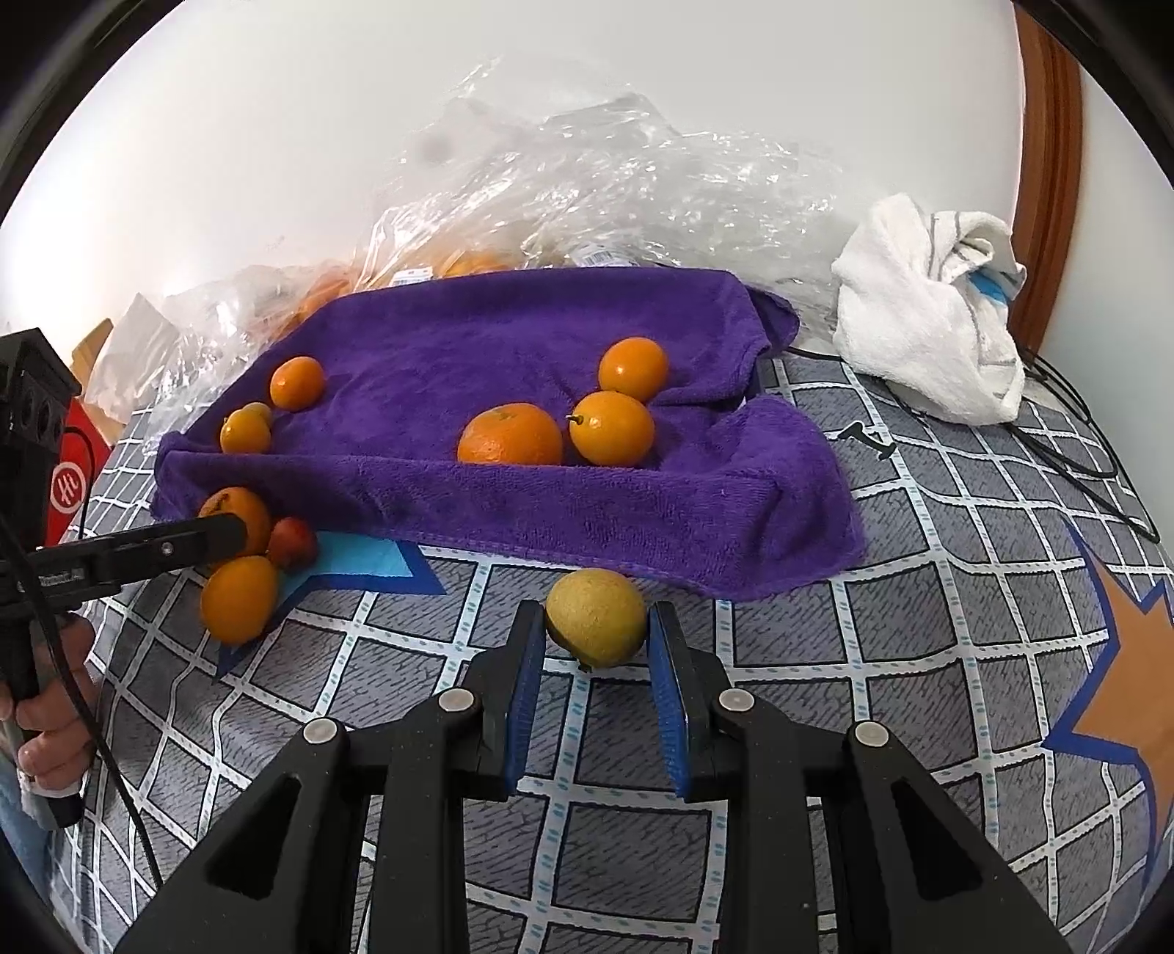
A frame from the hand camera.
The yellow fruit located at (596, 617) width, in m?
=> 0.025m
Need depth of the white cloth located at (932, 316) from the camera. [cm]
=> 17.0cm
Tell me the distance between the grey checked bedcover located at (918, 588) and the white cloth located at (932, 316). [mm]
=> 143mm
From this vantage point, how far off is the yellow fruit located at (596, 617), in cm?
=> 10.9cm
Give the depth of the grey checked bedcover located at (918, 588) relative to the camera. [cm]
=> 12.9cm
